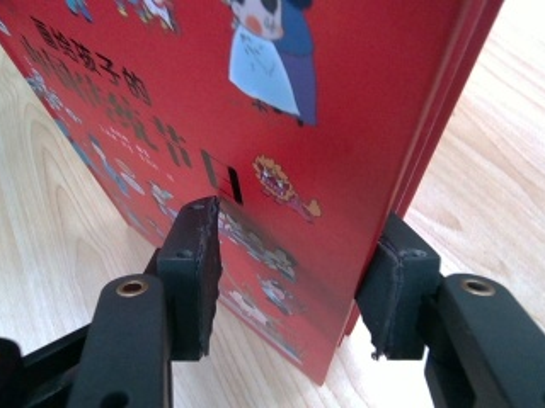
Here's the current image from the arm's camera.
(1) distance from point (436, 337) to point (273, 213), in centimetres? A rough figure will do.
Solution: 4 cm.
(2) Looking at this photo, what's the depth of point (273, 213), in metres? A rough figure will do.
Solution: 0.09 m.
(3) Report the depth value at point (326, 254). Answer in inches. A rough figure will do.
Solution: 3 in.
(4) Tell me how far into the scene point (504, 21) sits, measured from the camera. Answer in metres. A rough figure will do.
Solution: 0.32 m.
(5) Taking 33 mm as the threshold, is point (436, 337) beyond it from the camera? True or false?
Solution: True.
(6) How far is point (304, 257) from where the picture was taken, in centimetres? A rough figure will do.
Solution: 9 cm.
